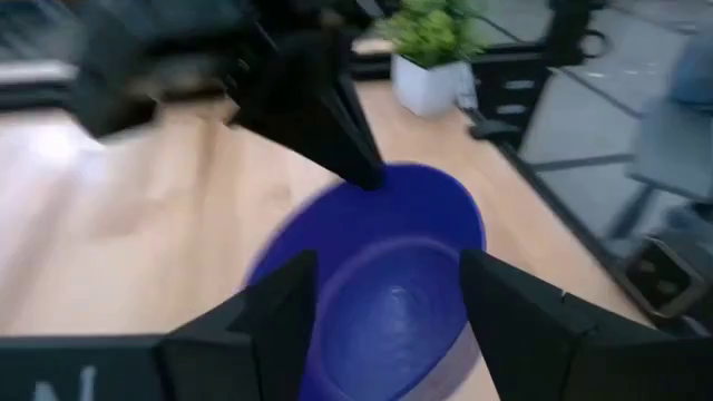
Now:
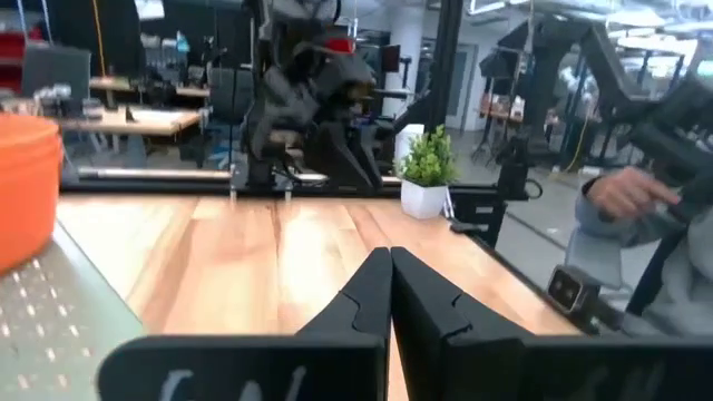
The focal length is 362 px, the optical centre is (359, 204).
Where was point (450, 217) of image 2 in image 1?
[469, 108]
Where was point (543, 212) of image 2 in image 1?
hidden
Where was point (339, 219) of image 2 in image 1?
hidden
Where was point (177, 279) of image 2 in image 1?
[23, 283]
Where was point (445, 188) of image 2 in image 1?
[460, 65]
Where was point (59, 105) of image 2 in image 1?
out of view
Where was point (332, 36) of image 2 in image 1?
out of view
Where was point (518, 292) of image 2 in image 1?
[567, 260]
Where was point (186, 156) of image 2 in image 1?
hidden
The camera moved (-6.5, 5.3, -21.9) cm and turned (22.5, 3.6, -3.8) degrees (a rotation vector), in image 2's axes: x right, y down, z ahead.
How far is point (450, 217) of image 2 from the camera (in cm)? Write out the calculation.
In image 1: (469, 108)
Lens distortion: small
Without the rotation = (469, 108) rotated by (-22.5, -3.6, 3.8) degrees = (444, 259)
Shift in y = 259 - 217 = 42 px
Pixels from centre = 259 - 204 = 55 px
Depth = (focal length * move down - pixels from centre * move ahead) / shift = (362 * 5.3 - 55 * (-21.9)) / 42 = (1918.6 - (-1204.5)) / 42 = 3123.1 / 42 = 74.4 cm
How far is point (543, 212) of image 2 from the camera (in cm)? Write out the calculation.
In image 1: hidden, so can't triangulate
Depth ~ 358.9 cm
